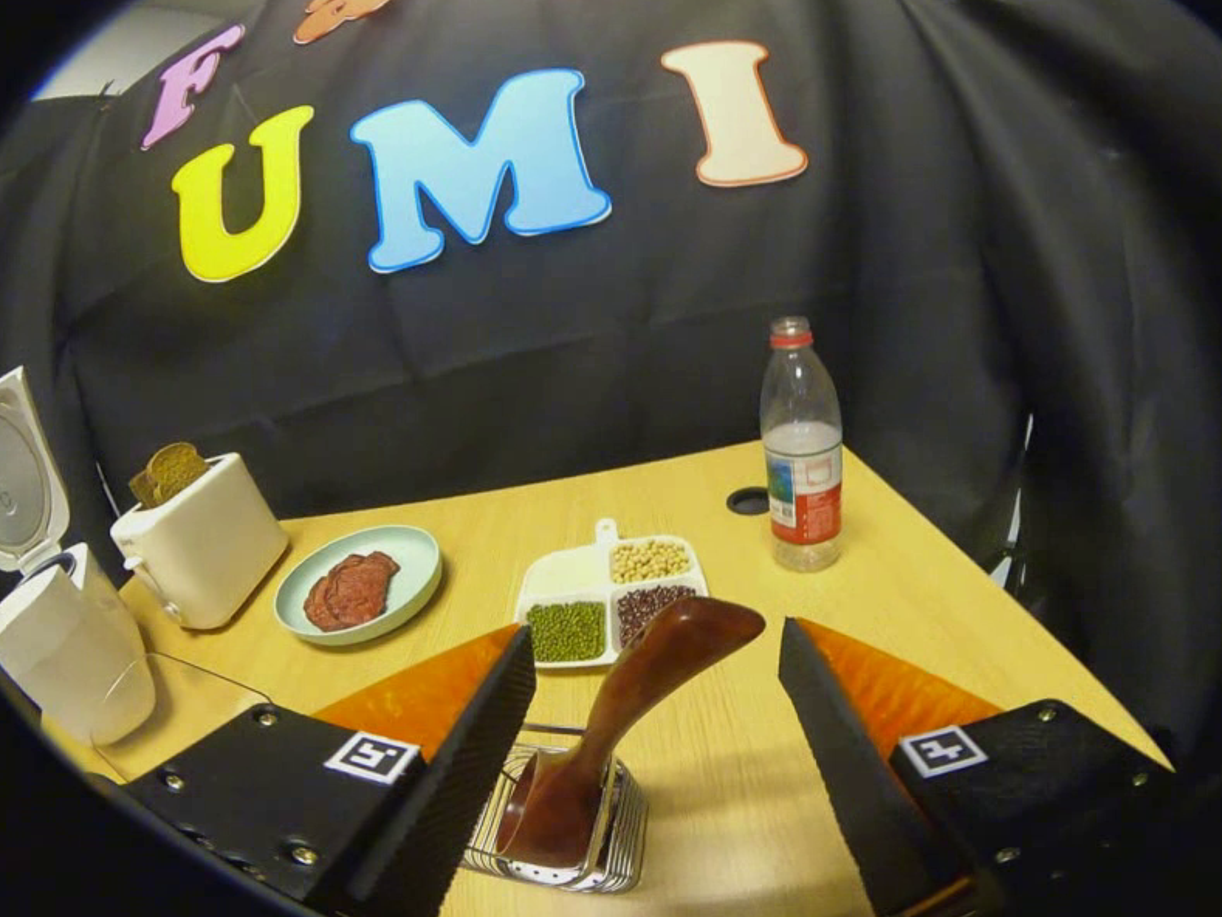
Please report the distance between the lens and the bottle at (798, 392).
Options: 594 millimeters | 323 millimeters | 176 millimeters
323 millimeters
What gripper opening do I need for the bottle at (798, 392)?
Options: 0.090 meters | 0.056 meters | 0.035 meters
0.056 meters
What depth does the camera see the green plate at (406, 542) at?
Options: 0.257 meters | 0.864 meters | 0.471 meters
0.471 meters
